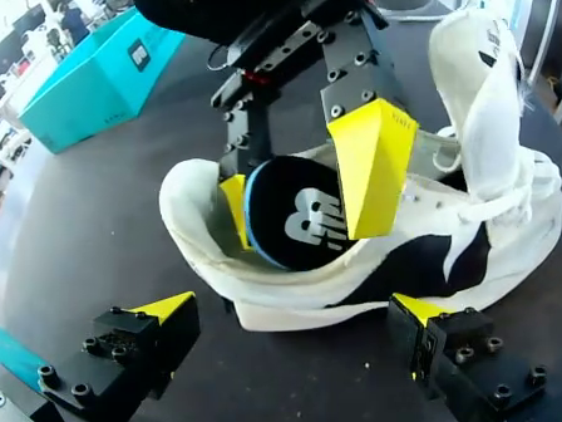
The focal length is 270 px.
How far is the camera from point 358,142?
7.9cm

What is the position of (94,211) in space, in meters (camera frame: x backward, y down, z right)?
(-0.303, 0.004, -0.259)

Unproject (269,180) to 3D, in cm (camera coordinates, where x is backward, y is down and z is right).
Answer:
(-11.8, -1.4, -0.5)

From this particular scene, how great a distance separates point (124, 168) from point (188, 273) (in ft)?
0.664

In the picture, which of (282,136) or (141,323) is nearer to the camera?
(141,323)

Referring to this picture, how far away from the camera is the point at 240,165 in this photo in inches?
5.18

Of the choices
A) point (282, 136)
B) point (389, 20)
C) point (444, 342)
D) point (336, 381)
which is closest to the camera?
point (444, 342)

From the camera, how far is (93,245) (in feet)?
0.905

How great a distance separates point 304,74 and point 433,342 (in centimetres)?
34.9

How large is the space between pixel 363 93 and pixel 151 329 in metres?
0.100

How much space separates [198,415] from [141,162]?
30.5cm

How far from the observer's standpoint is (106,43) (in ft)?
0.945

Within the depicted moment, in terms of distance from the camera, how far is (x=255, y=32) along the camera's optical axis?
11.0 cm

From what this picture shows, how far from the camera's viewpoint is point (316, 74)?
324 mm

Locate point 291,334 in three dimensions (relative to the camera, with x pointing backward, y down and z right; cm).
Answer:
(-18.6, 9.4, 0.7)

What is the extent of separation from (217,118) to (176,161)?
0.077 metres

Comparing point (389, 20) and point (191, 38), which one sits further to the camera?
point (191, 38)

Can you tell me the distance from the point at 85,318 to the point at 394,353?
318 millimetres

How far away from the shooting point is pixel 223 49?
16.80 inches

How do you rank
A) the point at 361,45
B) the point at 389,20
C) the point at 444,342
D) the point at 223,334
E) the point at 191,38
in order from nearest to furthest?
the point at 444,342
the point at 361,45
the point at 223,334
the point at 389,20
the point at 191,38

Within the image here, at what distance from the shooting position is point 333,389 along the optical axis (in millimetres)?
158

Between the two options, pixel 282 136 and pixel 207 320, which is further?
pixel 282 136

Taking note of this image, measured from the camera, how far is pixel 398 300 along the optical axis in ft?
0.305
